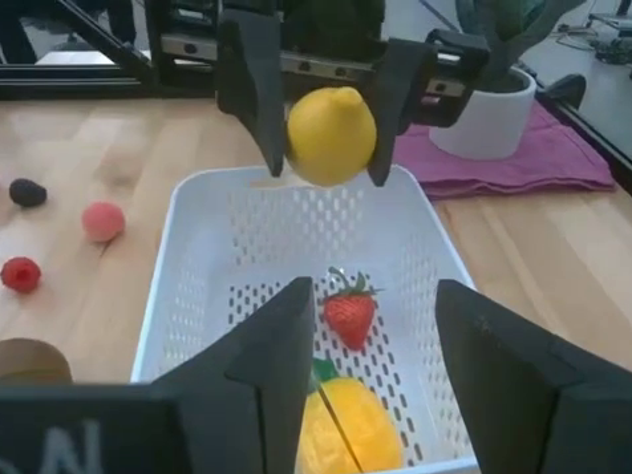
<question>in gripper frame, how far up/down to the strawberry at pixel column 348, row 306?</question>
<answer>down 0.080 metres</answer>
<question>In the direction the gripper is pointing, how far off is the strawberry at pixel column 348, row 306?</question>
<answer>0.143 metres</answer>
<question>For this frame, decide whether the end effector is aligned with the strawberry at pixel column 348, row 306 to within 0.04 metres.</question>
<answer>no</answer>
